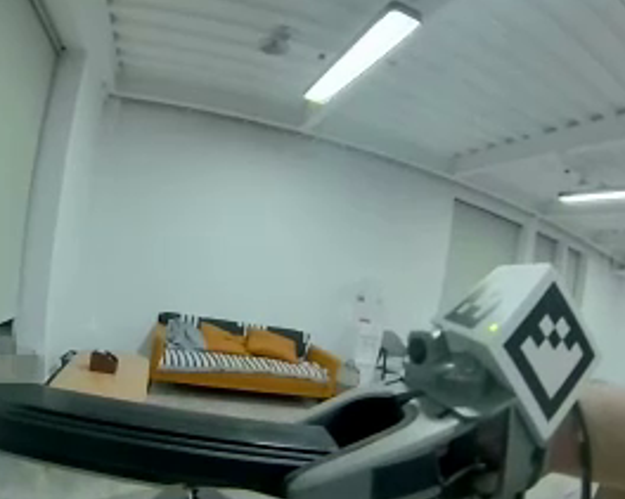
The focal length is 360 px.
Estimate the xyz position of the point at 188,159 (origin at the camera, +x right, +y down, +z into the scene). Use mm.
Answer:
(-1215, -955, 3510)

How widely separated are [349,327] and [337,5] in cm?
314.5

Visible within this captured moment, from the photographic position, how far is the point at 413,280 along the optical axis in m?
4.649

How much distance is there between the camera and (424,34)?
97.72 inches

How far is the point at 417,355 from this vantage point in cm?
24.1

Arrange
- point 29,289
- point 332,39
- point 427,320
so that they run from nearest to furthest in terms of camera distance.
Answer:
point 29,289 → point 332,39 → point 427,320

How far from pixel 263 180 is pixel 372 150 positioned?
133.9cm

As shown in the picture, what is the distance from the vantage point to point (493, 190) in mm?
5114

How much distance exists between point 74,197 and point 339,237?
2810mm

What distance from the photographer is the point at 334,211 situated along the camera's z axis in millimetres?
4194

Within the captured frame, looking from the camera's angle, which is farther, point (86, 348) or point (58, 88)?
point (86, 348)

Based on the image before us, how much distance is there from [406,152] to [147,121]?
2946 mm

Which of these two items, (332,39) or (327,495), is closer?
(327,495)

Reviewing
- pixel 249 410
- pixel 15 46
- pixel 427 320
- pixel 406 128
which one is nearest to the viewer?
pixel 15 46

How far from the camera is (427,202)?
4.772 metres

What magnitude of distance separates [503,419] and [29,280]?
2693mm

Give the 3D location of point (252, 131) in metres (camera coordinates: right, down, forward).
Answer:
(-0.595, -1.279, 3.816)

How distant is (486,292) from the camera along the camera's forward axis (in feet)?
0.792

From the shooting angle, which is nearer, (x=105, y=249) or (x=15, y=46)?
(x=15, y=46)

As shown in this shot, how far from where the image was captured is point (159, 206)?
3364mm

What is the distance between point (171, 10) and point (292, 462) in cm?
298.0

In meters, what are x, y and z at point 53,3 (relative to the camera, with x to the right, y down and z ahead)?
(-1.391, -1.592, 1.615)

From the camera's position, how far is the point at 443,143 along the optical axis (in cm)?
427.7
